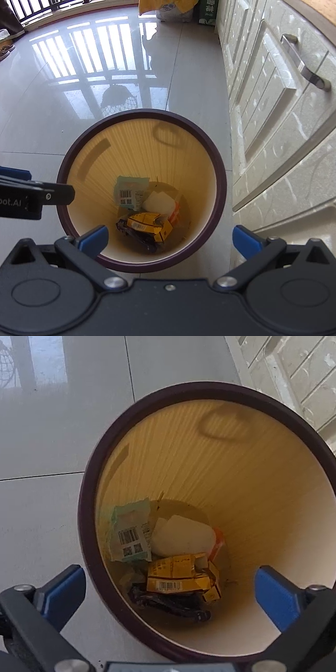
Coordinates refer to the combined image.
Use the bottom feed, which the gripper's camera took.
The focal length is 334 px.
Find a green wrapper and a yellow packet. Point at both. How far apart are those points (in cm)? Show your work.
Green wrapper: at (129, 534), depth ≈ 42.1 cm
Yellow packet: at (178, 572), depth ≈ 42.6 cm
Difference in the image plane ≈ 8.0 cm
Depth difference = 42.6 - 42.1 = 0.5 cm
Total distance = √(difference in the image plane² + depth difference²) = √(8.0² + 0.5²) = 8.0 cm
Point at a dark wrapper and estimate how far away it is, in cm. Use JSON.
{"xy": [166, 603], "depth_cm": 40.8}
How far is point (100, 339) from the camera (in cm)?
60.9
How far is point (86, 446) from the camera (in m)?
0.526
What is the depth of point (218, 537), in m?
0.455
